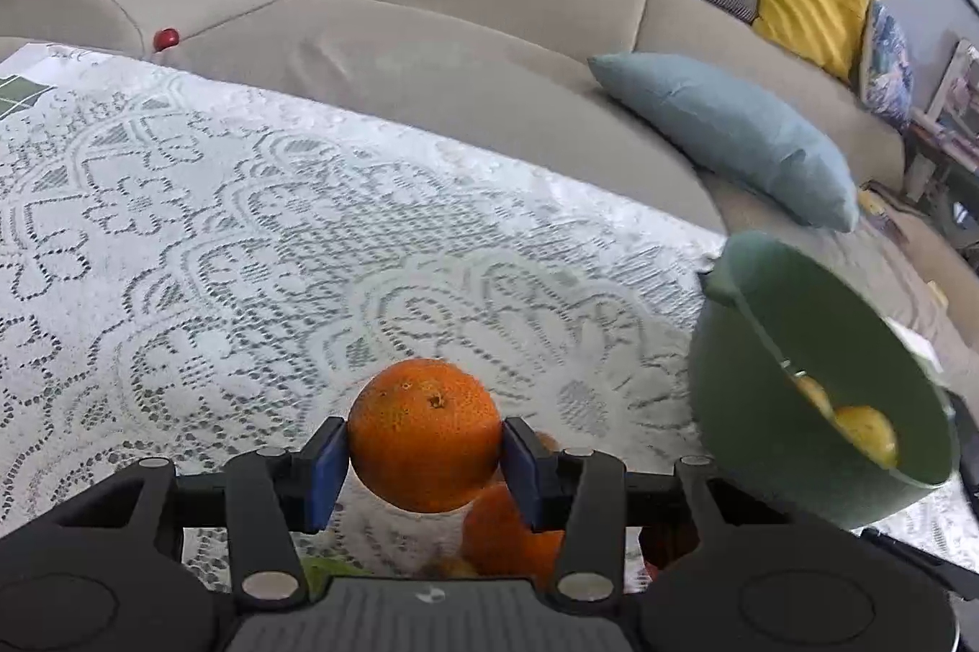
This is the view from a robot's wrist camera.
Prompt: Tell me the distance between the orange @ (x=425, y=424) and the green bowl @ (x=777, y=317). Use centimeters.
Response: 30.2

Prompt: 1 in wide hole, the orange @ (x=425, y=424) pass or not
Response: nope

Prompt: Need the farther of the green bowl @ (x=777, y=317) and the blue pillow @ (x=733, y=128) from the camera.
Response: blue pillow

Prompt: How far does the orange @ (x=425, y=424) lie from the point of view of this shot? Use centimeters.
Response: 13.8

